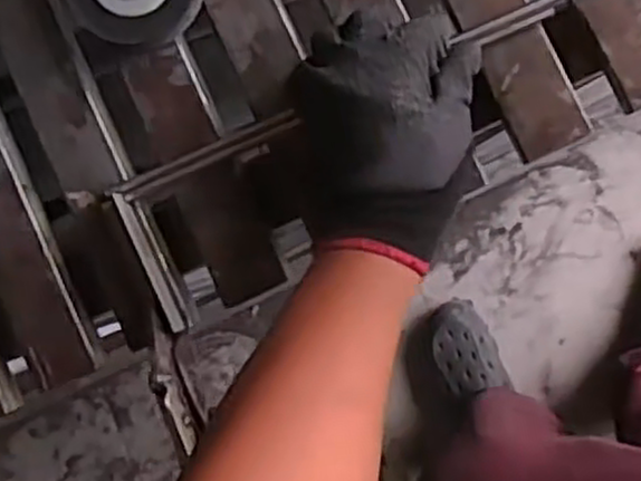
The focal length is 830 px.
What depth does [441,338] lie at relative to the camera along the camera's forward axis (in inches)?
53.56

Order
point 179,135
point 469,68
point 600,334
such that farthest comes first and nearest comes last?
point 600,334 > point 179,135 > point 469,68

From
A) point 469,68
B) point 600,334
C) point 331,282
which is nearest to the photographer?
point 331,282

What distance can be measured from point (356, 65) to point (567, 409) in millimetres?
1043

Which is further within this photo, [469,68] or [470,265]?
[470,265]

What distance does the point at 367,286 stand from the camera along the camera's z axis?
469mm

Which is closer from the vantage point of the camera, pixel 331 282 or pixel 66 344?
pixel 331 282

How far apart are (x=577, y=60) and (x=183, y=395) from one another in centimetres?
35.1

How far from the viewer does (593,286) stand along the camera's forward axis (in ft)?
4.483

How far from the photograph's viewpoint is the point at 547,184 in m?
1.373

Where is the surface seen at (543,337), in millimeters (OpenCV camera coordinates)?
(371, 160, 1382)

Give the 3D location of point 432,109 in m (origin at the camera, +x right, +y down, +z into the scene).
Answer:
(0.068, -0.079, 0.494)

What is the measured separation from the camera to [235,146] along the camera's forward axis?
0.570 meters

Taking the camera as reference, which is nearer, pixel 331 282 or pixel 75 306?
pixel 331 282

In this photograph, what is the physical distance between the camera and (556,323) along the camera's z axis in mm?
1381

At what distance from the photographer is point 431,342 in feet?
4.538

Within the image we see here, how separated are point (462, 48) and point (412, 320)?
93.6 centimetres

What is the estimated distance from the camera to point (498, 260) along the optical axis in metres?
1.397

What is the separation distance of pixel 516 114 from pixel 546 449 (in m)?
0.279

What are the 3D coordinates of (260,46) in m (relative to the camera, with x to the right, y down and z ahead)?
(-0.041, -0.134, 0.565)

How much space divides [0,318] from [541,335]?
0.976 metres

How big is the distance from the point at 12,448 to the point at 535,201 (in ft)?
3.388

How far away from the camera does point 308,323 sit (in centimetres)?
45.0
